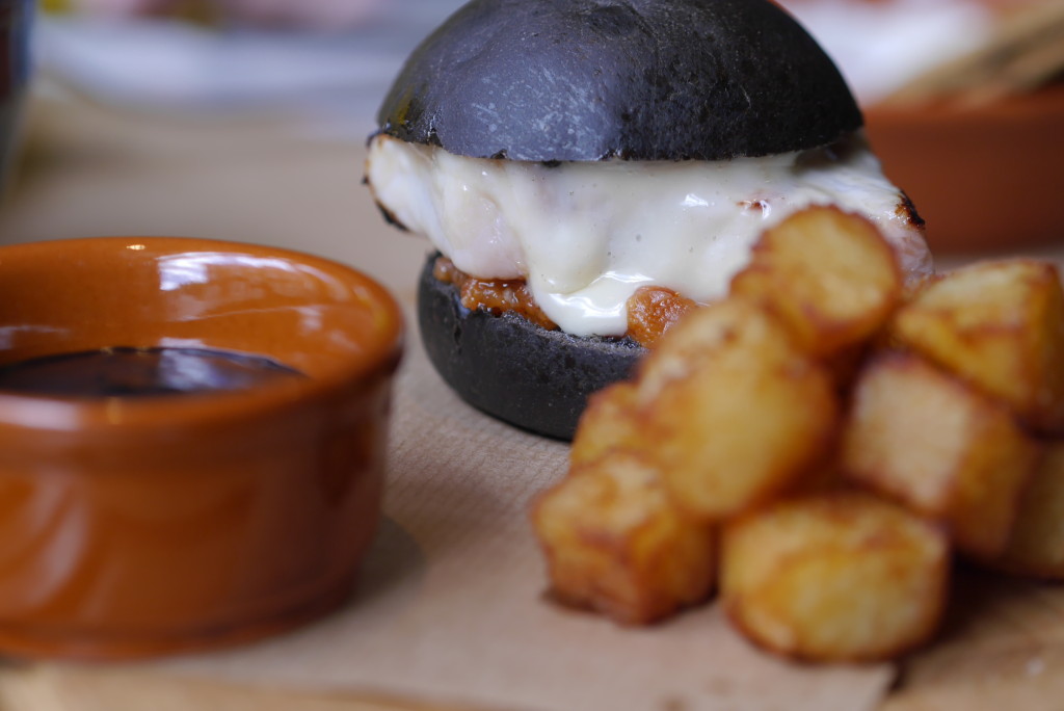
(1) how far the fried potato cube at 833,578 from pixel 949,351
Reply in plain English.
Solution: The fried potato cube at 833,578 and pixel 949,351 are 4.1 centimetres apart.
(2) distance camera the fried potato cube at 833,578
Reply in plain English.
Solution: Measured from the camera, the fried potato cube at 833,578 is 27.3 centimetres away.
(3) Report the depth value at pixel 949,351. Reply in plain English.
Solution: Looking through the camera, pixel 949,351 is about 29.0 centimetres away.
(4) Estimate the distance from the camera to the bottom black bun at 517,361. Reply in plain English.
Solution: The bottom black bun at 517,361 is at a depth of 36.2 centimetres.
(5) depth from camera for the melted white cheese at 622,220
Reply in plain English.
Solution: Measured from the camera, the melted white cheese at 622,220 is 34.8 centimetres away.
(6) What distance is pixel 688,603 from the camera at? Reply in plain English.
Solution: The scene depth at pixel 688,603 is 29.4 centimetres.
